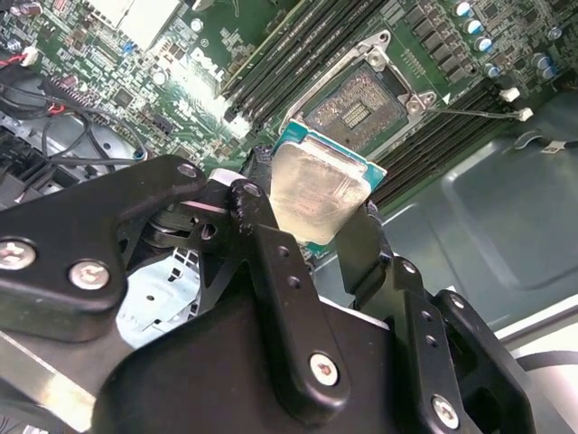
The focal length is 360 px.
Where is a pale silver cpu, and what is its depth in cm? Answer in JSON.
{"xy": [318, 189], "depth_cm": 14.6}
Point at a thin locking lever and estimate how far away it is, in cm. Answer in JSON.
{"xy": [470, 112], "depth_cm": 26.1}
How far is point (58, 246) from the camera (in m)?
0.061
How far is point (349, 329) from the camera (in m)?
0.084
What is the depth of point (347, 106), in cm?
26.2
